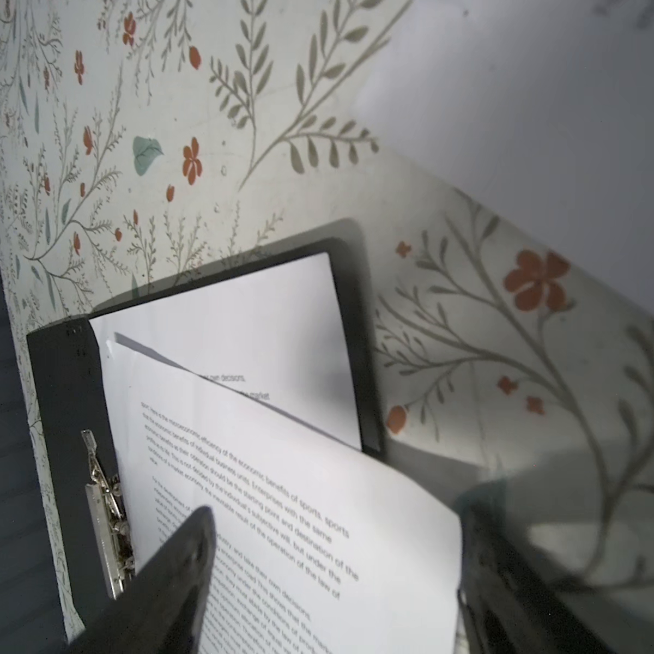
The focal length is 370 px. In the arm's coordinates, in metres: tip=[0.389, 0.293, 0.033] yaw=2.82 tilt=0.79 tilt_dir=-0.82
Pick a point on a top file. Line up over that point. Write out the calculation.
Top file: at (265, 453)
Where the gripper would land: (380, 492)
Gap right in the image ≈ -0.052 m
Gap up in the image ≈ -0.003 m
Image right, in the arm's axes = (cos(yaw), sin(yaw)) = (cos(2.82), sin(2.82)) = (-0.949, 0.316)
Image up, in the arm's axes = (-sin(yaw), cos(yaw)) = (-0.316, -0.949)
Move = gap right × image right + gap up × image up = -0.052 × (-0.949, 0.316) + (-0.003) × (-0.316, -0.949) = (0.050, -0.014) m
Goal = tip + move = (0.389, 0.293) + (0.050, -0.014) = (0.439, 0.279) m
Distance to move = √(0.050² + (-0.014)²) = 0.052 m
Lined up before the move (within 0.02 m)? 0.052 ≥ 0.02, so no
